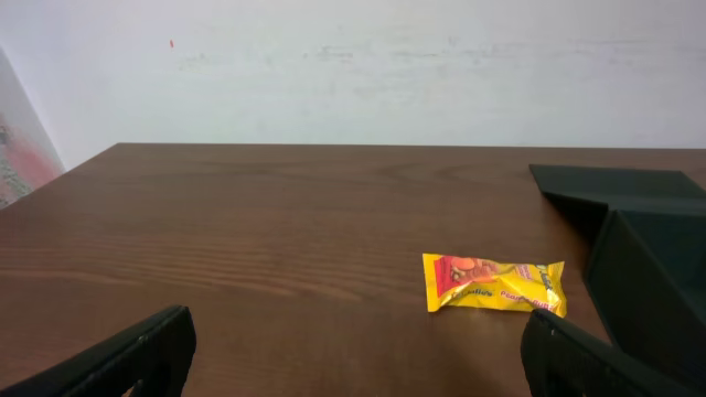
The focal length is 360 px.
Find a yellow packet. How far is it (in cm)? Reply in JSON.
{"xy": [469, 281], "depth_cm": 30.3}
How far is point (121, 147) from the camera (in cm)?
67.5
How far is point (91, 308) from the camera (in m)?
0.330
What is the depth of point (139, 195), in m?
0.511
